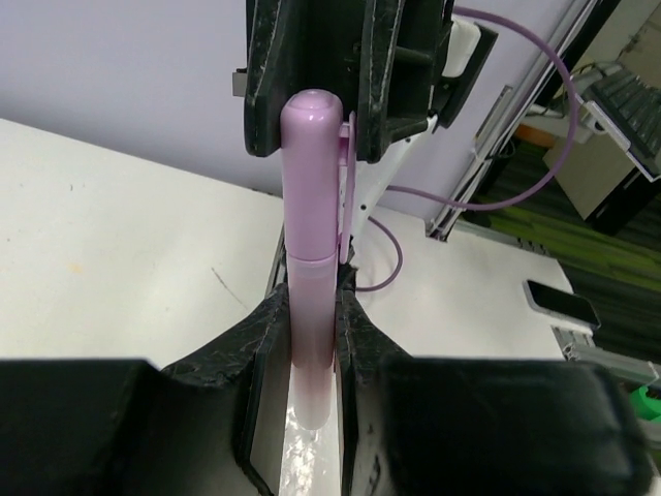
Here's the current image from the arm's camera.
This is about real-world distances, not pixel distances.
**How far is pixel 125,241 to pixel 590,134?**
79.8 centimetres

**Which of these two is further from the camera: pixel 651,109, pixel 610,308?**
Pixel 610,308

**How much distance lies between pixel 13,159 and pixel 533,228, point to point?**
288.0 centimetres

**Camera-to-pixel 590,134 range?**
71.9 centimetres

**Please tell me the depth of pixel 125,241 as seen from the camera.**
58.6 centimetres

